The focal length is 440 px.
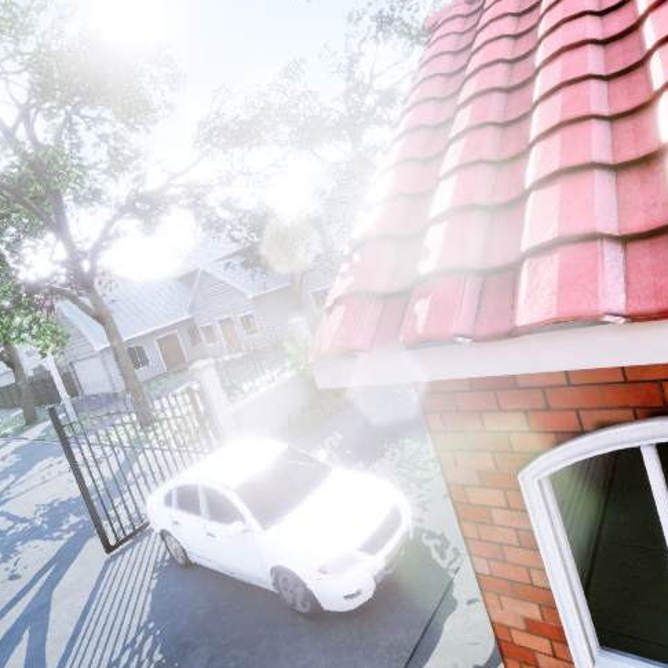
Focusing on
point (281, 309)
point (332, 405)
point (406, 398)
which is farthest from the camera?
point (281, 309)

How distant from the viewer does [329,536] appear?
5208mm

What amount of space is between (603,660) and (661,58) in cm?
320

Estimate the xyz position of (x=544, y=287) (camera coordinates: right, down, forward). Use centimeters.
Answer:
(80, -18, 167)

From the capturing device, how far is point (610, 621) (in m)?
3.73

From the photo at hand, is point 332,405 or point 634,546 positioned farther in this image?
point 332,405

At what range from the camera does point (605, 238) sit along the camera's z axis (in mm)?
1676

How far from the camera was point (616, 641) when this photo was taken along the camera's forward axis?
3578 millimetres

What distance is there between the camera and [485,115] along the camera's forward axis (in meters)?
2.67

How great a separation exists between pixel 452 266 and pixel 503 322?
0.40 meters

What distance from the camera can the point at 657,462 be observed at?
2.11 metres

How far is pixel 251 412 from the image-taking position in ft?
35.9

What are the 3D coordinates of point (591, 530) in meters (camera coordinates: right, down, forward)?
(2.52, 1.91, 4.48)

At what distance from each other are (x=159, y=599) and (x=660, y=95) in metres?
7.82

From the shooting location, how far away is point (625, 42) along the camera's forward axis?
2332 millimetres

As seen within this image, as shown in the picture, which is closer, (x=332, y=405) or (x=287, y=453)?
(x=287, y=453)

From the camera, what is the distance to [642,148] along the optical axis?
183cm

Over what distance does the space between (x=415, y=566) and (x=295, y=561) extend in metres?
1.50

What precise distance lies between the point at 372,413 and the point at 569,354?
30.6ft

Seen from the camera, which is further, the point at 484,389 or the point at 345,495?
the point at 345,495

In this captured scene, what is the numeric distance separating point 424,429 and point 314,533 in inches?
170

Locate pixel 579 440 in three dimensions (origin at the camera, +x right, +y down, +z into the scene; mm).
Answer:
(1216, 518, 2233)

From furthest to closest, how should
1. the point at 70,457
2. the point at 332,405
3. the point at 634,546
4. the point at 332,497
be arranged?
1. the point at 332,405
2. the point at 70,457
3. the point at 332,497
4. the point at 634,546
